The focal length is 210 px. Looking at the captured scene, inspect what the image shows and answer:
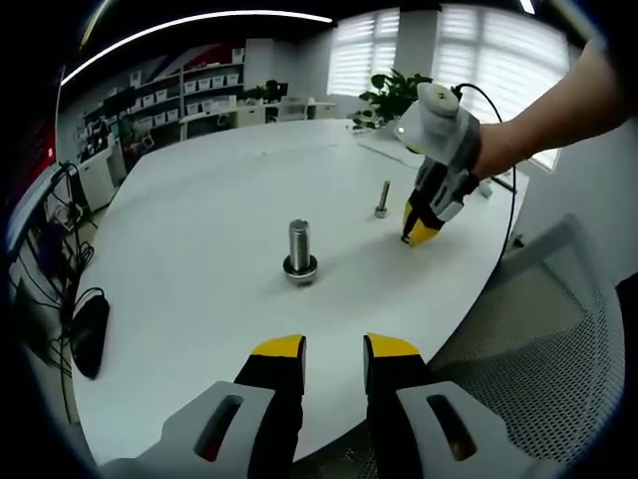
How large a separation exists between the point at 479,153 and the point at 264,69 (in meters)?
5.882

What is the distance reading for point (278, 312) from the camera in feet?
0.632

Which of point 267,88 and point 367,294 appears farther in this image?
point 267,88

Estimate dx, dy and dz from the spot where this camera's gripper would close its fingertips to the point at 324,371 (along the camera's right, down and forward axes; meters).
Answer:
(-0.002, 0.056, 0.029)

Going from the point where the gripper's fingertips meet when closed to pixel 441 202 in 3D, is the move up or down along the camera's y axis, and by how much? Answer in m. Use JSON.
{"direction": "up", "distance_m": 0.097}

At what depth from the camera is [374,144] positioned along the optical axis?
729 mm

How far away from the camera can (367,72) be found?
9.907 ft

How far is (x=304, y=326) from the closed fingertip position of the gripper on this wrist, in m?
0.069

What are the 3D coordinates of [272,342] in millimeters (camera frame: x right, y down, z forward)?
(-29, 49, 94)

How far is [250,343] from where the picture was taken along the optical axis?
16.5 cm

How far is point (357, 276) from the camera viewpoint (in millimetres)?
235

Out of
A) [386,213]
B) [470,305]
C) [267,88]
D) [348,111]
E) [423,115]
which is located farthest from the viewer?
[348,111]

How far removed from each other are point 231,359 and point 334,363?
0.296 ft

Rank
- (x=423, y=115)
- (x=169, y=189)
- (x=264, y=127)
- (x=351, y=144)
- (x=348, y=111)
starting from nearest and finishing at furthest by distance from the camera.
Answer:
(x=423, y=115), (x=169, y=189), (x=351, y=144), (x=264, y=127), (x=348, y=111)

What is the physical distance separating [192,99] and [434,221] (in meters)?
6.342

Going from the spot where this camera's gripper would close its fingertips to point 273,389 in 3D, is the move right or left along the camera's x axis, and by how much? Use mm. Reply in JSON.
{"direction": "left", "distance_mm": 18}

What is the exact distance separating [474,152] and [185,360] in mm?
349

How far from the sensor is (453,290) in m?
0.226

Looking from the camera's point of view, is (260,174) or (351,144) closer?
(260,174)

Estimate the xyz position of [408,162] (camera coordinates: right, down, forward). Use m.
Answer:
(0.243, -0.253, 0.597)

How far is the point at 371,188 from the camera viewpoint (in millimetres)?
418

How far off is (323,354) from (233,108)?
3.651 m

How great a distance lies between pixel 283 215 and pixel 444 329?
268 millimetres

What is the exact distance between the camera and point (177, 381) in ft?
0.394

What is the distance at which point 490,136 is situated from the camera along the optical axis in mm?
156

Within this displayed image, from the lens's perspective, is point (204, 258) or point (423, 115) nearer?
point (423, 115)

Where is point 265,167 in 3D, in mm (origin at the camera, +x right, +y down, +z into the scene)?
(-157, -184, 473)
